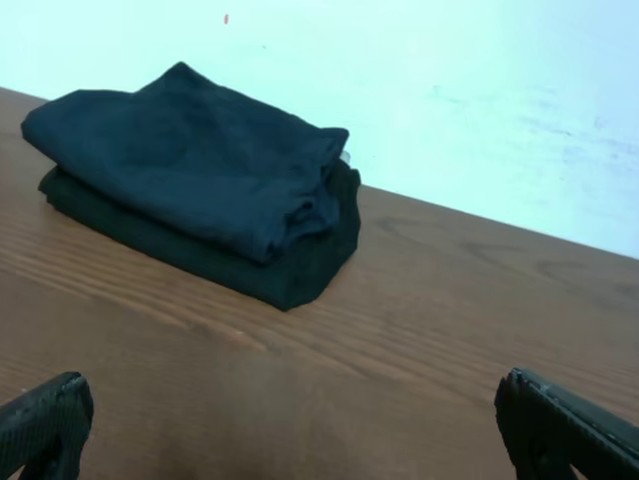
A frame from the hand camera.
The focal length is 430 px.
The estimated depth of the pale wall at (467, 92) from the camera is 55 cm.
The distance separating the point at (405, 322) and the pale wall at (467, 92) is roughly 32 cm.
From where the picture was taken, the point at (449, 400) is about 33 cm away.
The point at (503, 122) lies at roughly 56 cm from the camera.
